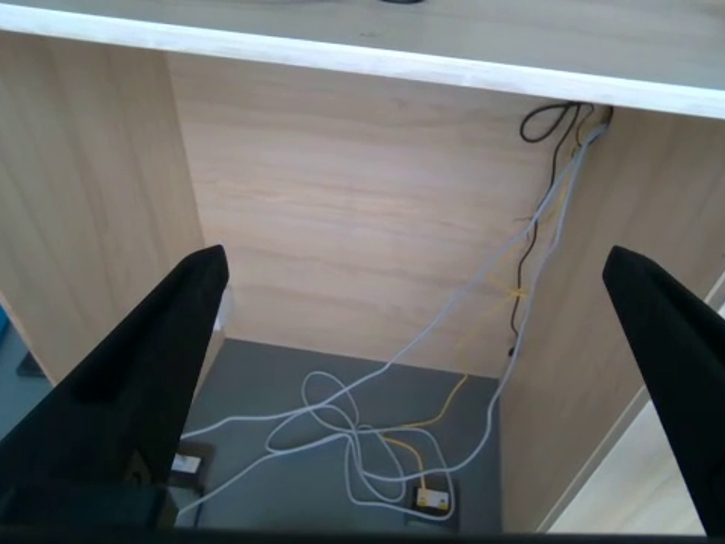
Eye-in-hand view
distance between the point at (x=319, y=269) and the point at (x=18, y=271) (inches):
24.3
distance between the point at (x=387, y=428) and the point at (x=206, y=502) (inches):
17.1
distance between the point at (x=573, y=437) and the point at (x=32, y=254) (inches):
30.9
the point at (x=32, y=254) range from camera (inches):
24.8
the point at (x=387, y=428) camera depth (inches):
46.6
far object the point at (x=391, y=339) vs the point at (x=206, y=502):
point at (x=391, y=339)
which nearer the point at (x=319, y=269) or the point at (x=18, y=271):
point at (x=18, y=271)
